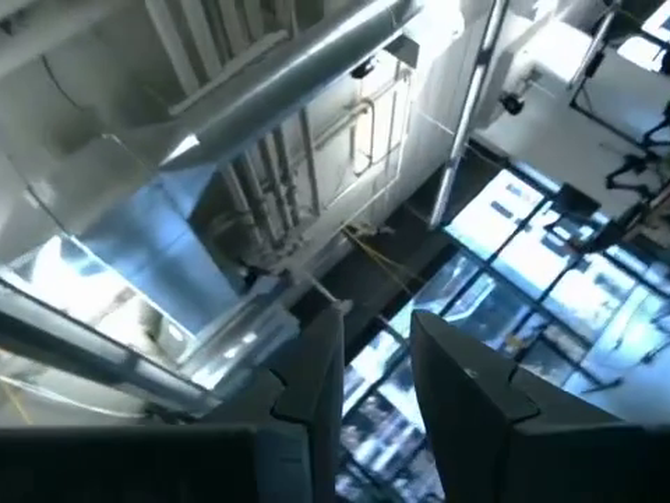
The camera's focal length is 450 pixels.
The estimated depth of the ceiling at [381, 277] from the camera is 409 cm.
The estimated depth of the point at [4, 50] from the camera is 136 cm.
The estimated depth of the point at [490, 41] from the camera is 293 cm.
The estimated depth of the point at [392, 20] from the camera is 205 cm.
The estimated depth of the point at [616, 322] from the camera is 360 cm.
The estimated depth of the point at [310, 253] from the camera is 375 cm.
